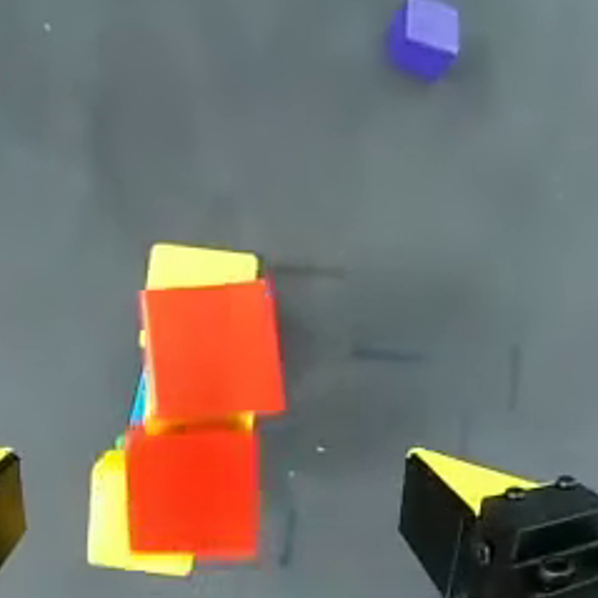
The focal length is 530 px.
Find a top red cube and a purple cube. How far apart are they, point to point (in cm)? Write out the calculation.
Top red cube: at (211, 334), depth ≈ 11.7 cm
Purple cube: at (424, 38), depth ≈ 23.6 cm
Difference in the image plane ≈ 16.6 cm
Depth difference = 23.6 - 11.7 = 11.9 cm
Distance = √(difference in the image plane² + depth difference²) = √(16.6² + 11.9²) = 20.4 cm
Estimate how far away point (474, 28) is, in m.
0.275
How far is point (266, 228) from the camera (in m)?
0.245
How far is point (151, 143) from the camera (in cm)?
24.9
